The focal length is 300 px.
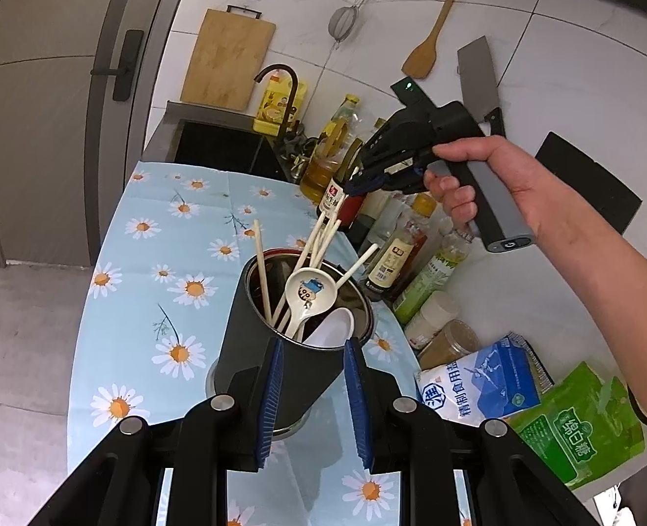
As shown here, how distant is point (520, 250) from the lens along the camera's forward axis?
37.8 centimetres

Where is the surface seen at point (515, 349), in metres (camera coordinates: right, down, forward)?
(0.264, 0.116, 0.344)

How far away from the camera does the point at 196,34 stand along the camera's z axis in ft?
2.50

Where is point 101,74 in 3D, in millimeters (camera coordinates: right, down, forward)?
(-791, -689, 712)

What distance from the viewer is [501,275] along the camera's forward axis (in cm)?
40.3

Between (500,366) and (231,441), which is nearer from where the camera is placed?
(231,441)

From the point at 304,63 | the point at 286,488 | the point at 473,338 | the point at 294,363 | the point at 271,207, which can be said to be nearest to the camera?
the point at 294,363

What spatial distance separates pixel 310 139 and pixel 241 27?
506mm

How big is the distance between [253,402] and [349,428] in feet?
0.93

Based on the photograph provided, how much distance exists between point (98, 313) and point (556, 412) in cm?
57.3

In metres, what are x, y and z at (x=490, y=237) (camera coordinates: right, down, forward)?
(0.131, -0.021, 0.214)

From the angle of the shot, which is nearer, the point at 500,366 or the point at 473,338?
the point at 500,366

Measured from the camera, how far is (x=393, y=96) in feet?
2.12

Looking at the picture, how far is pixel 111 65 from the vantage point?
0.72 metres

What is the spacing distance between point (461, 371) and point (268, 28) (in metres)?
1.14

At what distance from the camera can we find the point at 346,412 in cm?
33.4

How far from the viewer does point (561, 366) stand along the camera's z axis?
0.30 meters

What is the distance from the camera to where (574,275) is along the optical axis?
0.18 meters

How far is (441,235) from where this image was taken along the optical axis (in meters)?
0.46

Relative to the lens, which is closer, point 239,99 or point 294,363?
point 294,363

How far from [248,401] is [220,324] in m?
0.30

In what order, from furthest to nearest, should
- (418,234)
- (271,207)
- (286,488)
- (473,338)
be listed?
(271,207) > (418,234) > (473,338) > (286,488)

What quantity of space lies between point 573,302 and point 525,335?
0.292 feet
